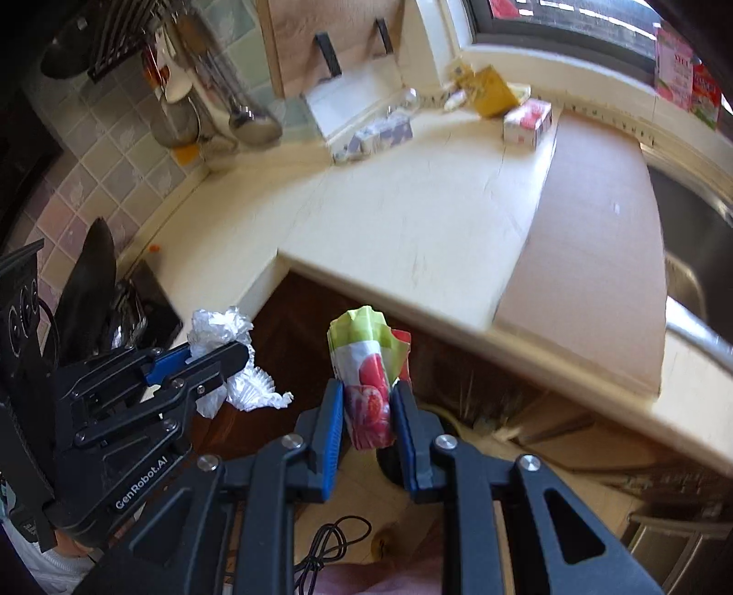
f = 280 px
How far away from the viewer does the surface at (451, 478) sit in inches?
Answer: 2.5
The surface at (483, 342) vs the surface at (228, 426), which is nearer the lens?
Answer: surface at (483, 342)
Estimate the distance from the camera to the surface at (323, 112). I need it in inches.
Answer: 13.8
Given the surface at (197, 203) and the surface at (164, 143), return the one closer to the camera.
Answer: surface at (164, 143)
